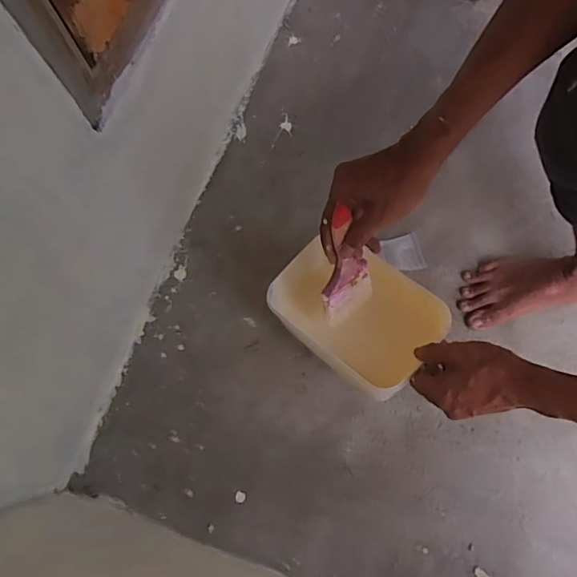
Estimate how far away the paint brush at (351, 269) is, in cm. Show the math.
Opposite edges: (347, 207), (331, 326)
Actual span across the line of sight ≈ 12.7 cm
Span in pixels = √((347 − 331)² + (326 − 207)²) = 120 px
Focal length ≈ 480 px
Distance = focal length × actual span / span in pixels = 480 × 12.7 / 120 = 50.8 cm
